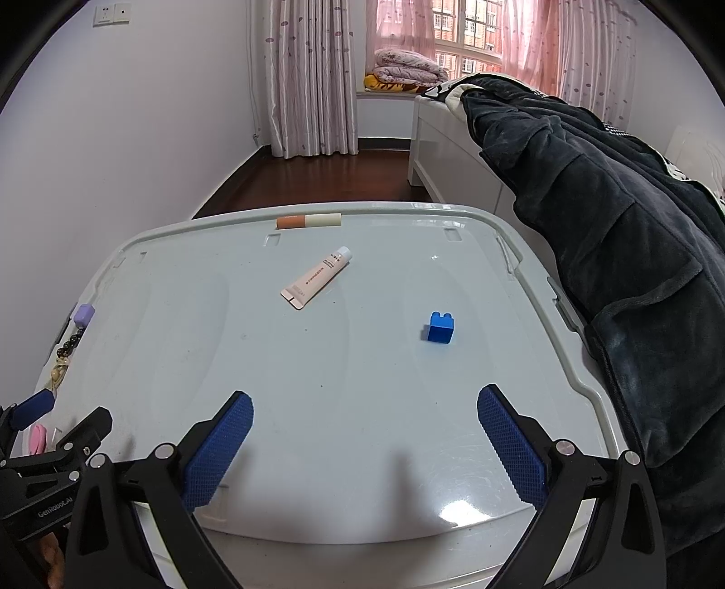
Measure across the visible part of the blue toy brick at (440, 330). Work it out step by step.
Physical size ≈ 2.4 cm
Endpoints: (438, 343), (443, 314)
Size in the image = sqrt((443 - 438)^2 + (343 - 314)^2) = 29 px
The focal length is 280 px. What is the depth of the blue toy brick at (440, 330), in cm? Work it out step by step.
Depth = focal length * physical size / size in the image = 280 * 2.4 / 29 = 23.2 cm
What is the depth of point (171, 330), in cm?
23.5
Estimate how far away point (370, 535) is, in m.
0.130
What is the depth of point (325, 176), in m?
1.452
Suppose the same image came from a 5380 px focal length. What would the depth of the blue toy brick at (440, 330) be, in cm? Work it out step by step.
Depth = focal length * physical size / size in the image = 5380 * 2.4 / 29 = 445.2 cm
